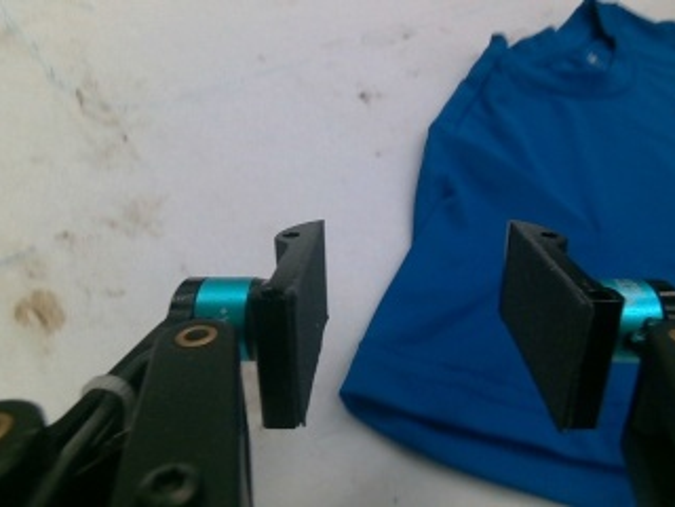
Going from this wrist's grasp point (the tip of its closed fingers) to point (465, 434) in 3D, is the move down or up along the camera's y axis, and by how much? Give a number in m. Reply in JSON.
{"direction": "down", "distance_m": 0.048}

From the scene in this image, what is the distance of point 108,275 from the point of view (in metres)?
0.155

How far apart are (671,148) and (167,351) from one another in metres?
0.286

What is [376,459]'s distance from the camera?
0.129 m

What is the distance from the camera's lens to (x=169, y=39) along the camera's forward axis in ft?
0.795

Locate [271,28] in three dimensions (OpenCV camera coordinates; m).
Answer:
(-0.037, -0.127, 0.263)

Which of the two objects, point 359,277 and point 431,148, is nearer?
point 359,277

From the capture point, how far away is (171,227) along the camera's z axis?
170mm

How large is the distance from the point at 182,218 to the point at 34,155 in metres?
0.063

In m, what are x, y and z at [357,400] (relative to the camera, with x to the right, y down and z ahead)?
(0.006, 0.044, 0.138)

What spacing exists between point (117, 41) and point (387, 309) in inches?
7.59

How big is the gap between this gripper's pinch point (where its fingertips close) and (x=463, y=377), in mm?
53

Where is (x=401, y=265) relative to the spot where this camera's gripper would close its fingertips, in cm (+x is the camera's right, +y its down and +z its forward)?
(0.5, -0.3, 5.9)

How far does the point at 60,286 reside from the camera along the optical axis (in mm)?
150

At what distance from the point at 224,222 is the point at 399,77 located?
0.452 feet

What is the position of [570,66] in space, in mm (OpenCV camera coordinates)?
(149, -119, 279)

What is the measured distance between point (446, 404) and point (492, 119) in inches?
6.08

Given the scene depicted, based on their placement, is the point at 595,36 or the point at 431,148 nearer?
the point at 431,148

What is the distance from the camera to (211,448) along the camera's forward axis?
51 millimetres

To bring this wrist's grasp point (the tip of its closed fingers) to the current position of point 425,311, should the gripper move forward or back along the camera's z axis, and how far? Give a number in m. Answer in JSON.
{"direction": "forward", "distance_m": 0.047}

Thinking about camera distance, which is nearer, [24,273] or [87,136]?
[24,273]

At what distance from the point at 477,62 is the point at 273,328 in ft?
0.752

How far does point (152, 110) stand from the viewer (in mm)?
207

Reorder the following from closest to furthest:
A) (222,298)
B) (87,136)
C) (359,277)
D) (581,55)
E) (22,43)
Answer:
1. (222,298)
2. (359,277)
3. (87,136)
4. (22,43)
5. (581,55)

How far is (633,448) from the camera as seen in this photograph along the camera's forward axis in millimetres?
67

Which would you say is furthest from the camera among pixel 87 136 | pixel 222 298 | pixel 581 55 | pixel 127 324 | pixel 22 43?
pixel 581 55

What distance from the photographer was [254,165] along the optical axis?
194 millimetres
